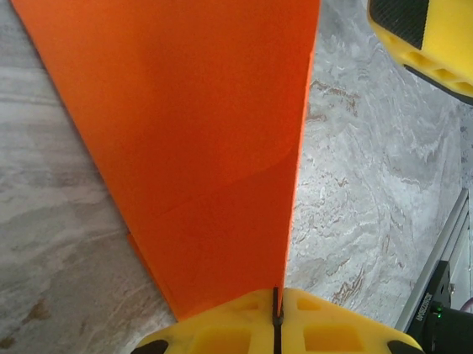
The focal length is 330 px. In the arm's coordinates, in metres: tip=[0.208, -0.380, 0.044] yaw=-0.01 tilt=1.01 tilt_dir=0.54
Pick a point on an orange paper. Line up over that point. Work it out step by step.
Orange paper: at (181, 78)
Spot straight below the gripper: (204, 288)
Gap right in the image ≈ -0.021 m
Gap up in the image ≈ 0.062 m
Image right, in the arm's axes = (cos(yaw), sin(yaw)) = (cos(-0.01), sin(-0.01)) = (1.000, -0.010)
Image up, in the arm's axes = (-sin(yaw), cos(yaw)) = (0.010, 1.000)
Move = gap right * image right + gap up * image up = -0.021 * (1.000, -0.010) + 0.062 * (0.010, 1.000) = (-0.020, 0.062) m
Goal = tip + move = (0.208, -0.380) + (-0.020, 0.062) = (0.188, -0.318) m
Distance to move = sqrt((-0.020)^2 + 0.062^2) = 0.065 m
Already lined up (within 0.02 m)? 0.065 >= 0.02, so no
